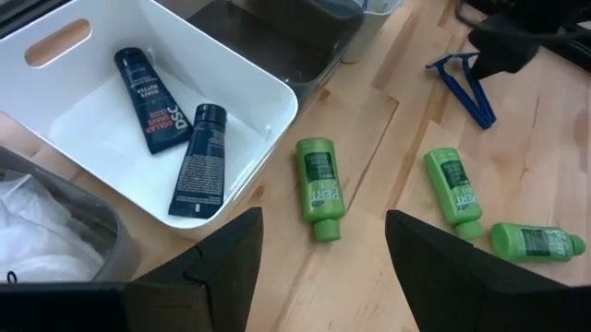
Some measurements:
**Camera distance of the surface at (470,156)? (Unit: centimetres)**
Approximately 36.6 centimetres.

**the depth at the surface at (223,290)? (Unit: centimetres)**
Looks like 6.7 centimetres.

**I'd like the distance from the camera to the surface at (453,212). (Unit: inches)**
Its depth is about 11.9 inches.

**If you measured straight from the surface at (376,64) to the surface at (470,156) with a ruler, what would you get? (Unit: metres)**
approx 0.168 metres

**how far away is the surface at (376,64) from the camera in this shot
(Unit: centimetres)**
It's 39.8 centimetres away.

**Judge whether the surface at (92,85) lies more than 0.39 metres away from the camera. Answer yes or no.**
No.

